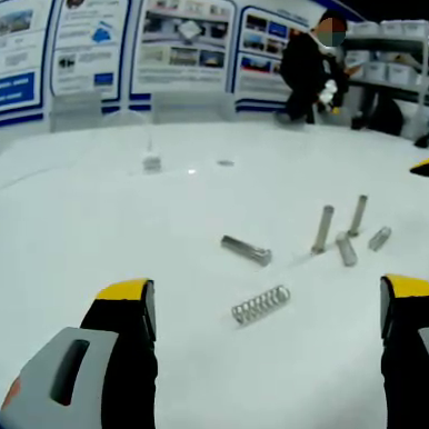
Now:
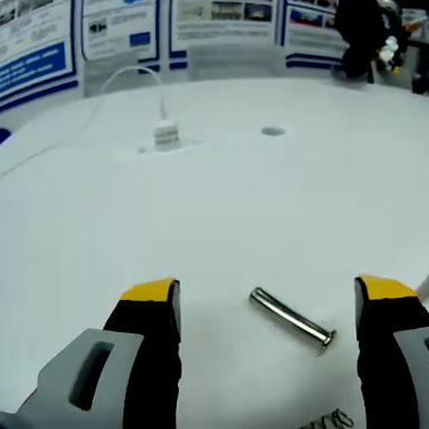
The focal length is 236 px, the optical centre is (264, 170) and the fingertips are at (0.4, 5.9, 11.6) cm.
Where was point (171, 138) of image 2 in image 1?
[154, 165]
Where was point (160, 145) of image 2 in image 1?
[145, 171]
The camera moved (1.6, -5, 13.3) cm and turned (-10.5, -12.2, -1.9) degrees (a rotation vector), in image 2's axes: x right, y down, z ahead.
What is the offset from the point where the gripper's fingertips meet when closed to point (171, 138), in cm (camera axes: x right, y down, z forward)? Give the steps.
In image 1: (154, 165)
Lens distortion: too large to triangulate
Estimated depth ≈ 30.1 cm
Right of the camera ≈ -12.5 cm
Down from the camera ≈ -4.3 cm
From the fingertips = (right, down, depth) − fingertips = (-12.5, -4.3, 30.1) − (0.4, 5.9, 11.6) = (-12.9, -10.2, 18.5) cm
Between the fingers? no
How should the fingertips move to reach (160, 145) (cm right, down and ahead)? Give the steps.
In image 1: (145, 171)
Lens distortion: too large to triangulate
Estimated depth ≈ 29.8 cm
Right of the camera ≈ -14.1 cm
Down from the camera ≈ -3.4 cm
From the fingertips = (right, down, depth) − fingertips = (-14.1, -3.4, 29.8) − (0.4, 5.9, 11.6) = (-14.5, -9.3, 18.2) cm
Between the fingers? no
